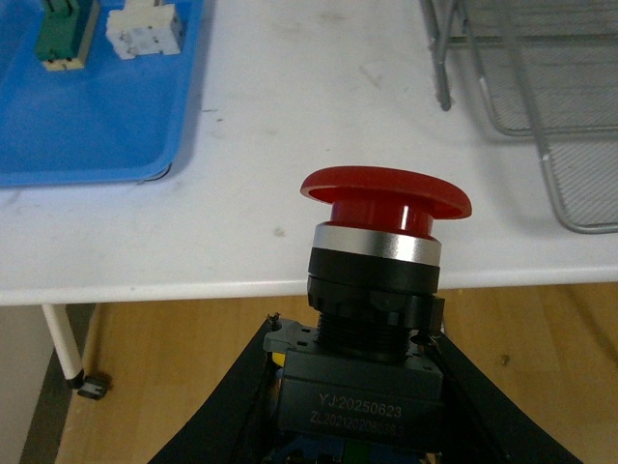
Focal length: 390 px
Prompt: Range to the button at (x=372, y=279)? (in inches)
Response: 3.0

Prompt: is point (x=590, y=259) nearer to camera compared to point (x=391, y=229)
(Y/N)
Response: N

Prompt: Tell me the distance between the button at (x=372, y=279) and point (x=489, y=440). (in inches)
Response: 1.3

